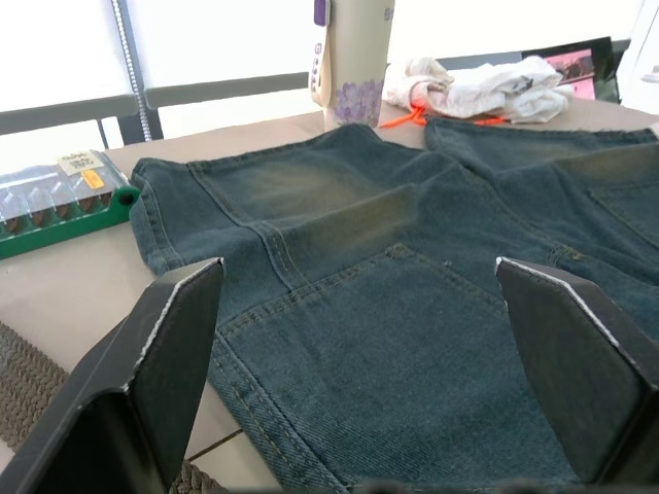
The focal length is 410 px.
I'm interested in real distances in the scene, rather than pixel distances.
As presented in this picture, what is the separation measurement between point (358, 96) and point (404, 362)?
0.351 metres

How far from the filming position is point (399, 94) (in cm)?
60.5

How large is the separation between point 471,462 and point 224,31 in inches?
28.74

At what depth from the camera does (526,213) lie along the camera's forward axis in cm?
33.8

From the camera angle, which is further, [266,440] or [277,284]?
[277,284]

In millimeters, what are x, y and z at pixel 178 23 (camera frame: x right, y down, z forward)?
(-242, -357, 644)

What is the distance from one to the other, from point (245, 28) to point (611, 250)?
659 mm

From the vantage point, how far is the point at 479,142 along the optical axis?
488mm

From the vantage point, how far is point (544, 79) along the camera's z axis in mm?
568

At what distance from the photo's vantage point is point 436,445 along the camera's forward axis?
17.0 cm

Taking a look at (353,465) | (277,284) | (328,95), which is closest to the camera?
(353,465)

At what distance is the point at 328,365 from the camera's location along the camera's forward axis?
0.210 meters

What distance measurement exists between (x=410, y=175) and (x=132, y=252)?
25.3 cm

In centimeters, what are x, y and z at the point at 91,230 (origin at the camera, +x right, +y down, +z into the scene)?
(-19.4, -1.3, 32.7)

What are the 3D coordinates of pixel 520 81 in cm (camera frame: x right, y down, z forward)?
(26.6, -22.9, 56.0)

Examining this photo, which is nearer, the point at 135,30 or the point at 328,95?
the point at 328,95

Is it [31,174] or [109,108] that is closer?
[31,174]

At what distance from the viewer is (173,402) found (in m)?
0.070

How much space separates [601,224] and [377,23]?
0.972ft

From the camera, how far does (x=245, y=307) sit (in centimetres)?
24.7

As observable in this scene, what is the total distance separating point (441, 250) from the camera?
0.295 metres

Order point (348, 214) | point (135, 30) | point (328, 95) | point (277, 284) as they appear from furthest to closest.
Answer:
point (135, 30) > point (328, 95) > point (348, 214) > point (277, 284)

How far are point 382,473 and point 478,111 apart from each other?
52.2 centimetres
